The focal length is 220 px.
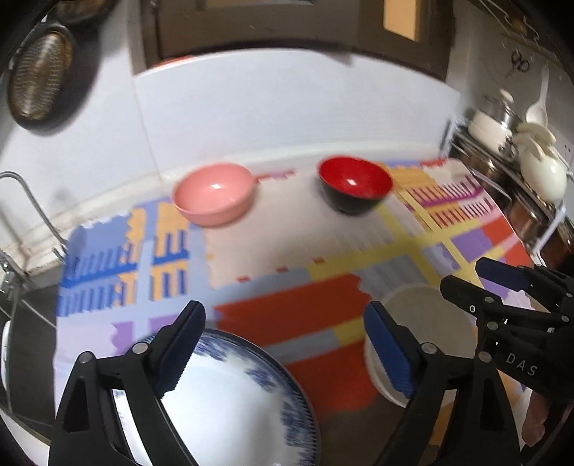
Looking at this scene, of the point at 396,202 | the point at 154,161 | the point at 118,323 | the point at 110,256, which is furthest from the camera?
the point at 396,202

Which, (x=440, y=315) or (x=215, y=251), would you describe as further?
(x=215, y=251)

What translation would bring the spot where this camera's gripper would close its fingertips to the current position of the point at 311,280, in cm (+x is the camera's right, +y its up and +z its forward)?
(3.3, -1.0, 13.3)

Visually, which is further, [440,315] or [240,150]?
[240,150]

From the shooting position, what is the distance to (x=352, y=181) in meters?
0.36

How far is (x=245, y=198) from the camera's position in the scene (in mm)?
292

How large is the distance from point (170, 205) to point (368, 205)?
0.32 m

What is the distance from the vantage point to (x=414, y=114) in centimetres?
39.3

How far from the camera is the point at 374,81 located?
0.32m

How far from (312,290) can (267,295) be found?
0.172 feet

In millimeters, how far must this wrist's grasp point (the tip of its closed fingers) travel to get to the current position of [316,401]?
126

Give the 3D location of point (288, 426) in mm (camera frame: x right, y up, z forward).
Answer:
(3, -153, 139)

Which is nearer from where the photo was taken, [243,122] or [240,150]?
[243,122]

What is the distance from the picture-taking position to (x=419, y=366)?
2.30 inches

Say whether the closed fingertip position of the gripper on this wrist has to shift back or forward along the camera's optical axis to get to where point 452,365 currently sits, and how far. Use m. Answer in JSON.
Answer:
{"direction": "back", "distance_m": 0.077}

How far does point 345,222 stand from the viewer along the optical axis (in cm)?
33.0

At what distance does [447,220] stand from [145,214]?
0.56 m

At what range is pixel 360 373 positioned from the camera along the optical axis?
7.38 inches

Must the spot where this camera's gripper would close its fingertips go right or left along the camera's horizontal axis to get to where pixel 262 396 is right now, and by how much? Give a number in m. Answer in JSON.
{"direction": "left", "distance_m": 0.019}

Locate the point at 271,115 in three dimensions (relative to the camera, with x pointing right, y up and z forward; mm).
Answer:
(-23, 218, 332)

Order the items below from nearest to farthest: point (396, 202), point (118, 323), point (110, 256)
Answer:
point (118, 323)
point (110, 256)
point (396, 202)

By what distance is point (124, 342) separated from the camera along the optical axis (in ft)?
0.65

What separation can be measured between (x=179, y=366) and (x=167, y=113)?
35.1 centimetres

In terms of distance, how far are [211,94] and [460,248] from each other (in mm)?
484

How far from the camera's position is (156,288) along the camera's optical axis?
25.0 centimetres

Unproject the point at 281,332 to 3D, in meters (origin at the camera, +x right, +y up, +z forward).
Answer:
(-0.003, -0.094, 0.221)

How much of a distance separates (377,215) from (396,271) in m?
0.11
